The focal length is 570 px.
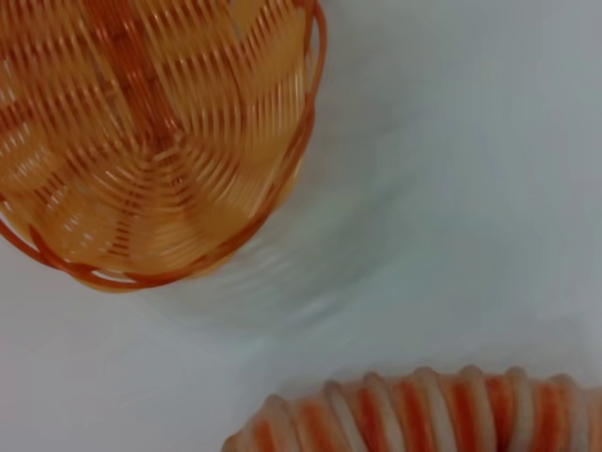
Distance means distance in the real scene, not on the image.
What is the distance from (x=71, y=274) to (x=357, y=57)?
136 millimetres

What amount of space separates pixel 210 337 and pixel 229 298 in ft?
0.050

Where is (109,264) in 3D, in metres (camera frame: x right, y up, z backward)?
(-0.061, -0.011, -0.176)

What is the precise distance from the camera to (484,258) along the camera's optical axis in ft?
0.714

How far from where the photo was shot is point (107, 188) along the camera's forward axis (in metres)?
0.200

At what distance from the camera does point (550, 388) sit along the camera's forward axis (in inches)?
7.83

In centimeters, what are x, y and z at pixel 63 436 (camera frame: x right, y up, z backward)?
(-8.5, -7.3, -20.0)

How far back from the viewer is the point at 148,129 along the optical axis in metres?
0.205

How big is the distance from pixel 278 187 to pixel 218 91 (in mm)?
61

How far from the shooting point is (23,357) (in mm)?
204

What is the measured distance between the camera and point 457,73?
0.230 m

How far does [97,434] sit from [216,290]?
0.210 ft

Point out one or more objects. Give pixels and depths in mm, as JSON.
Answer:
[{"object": "striped loaf", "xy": [423, 414], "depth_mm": 190}]

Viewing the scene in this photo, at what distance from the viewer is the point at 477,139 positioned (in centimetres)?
22.6

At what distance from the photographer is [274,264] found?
8.42 inches
